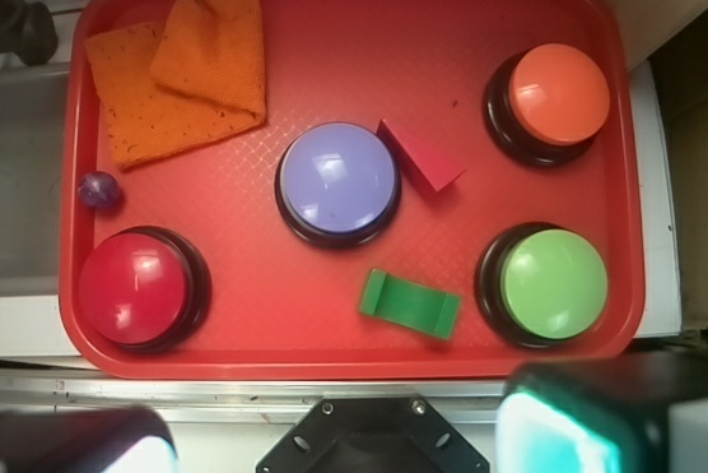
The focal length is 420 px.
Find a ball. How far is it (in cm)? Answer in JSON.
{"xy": [101, 191], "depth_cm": 27.5}
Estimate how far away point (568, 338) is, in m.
0.27
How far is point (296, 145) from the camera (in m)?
0.27
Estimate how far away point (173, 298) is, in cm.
26.3
